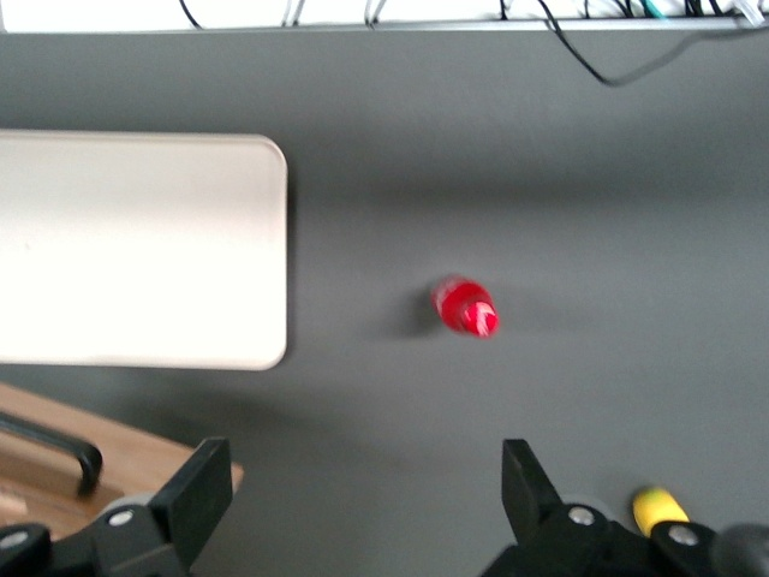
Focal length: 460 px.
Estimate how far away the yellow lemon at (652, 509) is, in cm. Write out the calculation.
True size: about 5.2 cm
Edge pixels: (634, 517), (675, 501)
Apparent size = sqrt((675 - 634)^2 + (517 - 501)^2) = 44 px
Depth = focal length * true size / apparent size = 460 * 5.2 / 44 = 54.4 cm
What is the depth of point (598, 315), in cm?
56.4
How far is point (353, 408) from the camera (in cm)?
57.1
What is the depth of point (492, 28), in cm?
53.6
